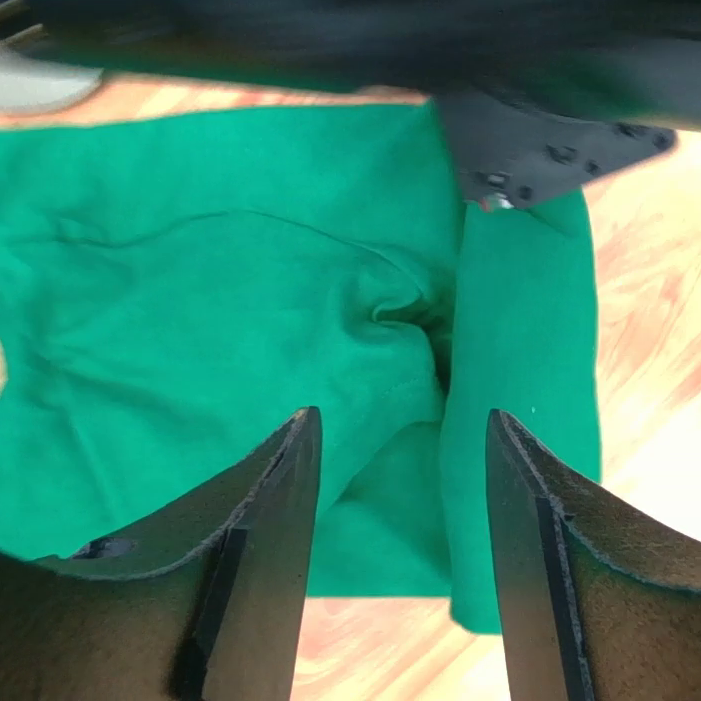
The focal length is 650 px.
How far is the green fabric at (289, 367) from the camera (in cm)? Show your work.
Physical span ≈ 25.6 cm
Endpoints: (6, 365), (593, 370)
Span in pixels = √((593 - 6)² + (370 - 365)²) = 587 px
Distance from the camera = focal length · physical span / span in pixels = 650 · 25.6 / 587 = 28.3 cm
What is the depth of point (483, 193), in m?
0.184
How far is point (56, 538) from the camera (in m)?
0.281
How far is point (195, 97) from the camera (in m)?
0.312
